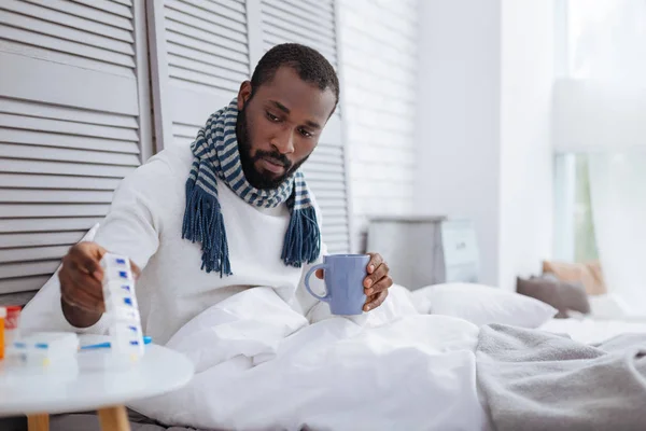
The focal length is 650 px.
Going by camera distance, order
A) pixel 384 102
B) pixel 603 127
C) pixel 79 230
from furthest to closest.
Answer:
pixel 603 127
pixel 384 102
pixel 79 230

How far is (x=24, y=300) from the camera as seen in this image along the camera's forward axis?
135 centimetres

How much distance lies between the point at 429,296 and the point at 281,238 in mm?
1028

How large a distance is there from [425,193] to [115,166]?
7.89 ft

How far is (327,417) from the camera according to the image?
3.31 feet

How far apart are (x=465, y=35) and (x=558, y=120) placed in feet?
3.18

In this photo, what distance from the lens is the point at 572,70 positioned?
4.24 m

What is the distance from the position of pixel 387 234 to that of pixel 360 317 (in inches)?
66.7

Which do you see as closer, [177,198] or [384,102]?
[177,198]

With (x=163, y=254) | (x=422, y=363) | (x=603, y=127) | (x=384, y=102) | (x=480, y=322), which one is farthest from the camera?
(x=603, y=127)

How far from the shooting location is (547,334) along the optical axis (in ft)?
3.93

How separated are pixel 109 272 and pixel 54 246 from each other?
721mm

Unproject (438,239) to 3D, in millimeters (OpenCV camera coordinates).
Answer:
(516, 108, 2893)

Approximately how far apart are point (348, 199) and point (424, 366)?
1.61m

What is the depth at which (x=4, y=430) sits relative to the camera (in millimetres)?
1155

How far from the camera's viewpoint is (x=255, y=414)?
102cm

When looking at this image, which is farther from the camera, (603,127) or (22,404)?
(603,127)

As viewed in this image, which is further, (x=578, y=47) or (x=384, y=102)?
(x=578, y=47)

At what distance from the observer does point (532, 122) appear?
386 centimetres

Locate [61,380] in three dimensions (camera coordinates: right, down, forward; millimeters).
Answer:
(-275, 174, 683)

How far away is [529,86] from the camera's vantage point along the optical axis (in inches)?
150

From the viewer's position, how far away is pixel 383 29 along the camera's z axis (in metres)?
3.28

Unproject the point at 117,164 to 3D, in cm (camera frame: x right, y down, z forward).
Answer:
(-50, -12, 157)
